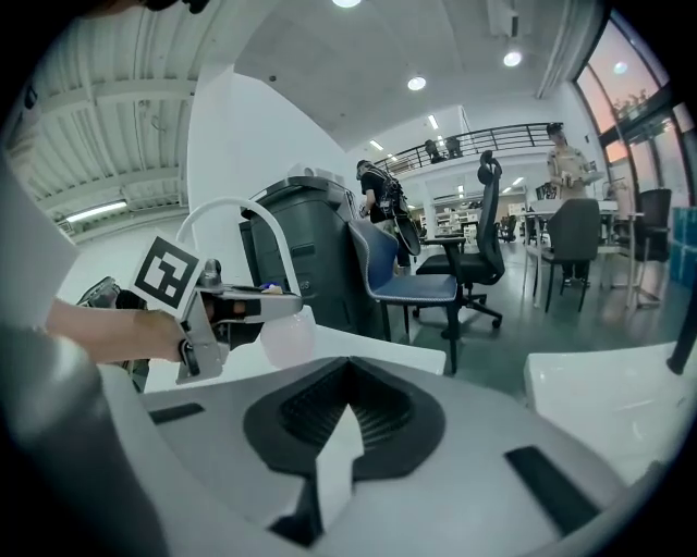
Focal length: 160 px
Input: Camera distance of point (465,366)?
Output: 68.4 centimeters.
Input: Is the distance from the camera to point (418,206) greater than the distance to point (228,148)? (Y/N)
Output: Y.
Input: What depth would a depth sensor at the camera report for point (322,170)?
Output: 211.3 centimeters.
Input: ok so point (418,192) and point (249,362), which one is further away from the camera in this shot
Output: Point (418,192).
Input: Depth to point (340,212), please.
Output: 75.8 centimeters.
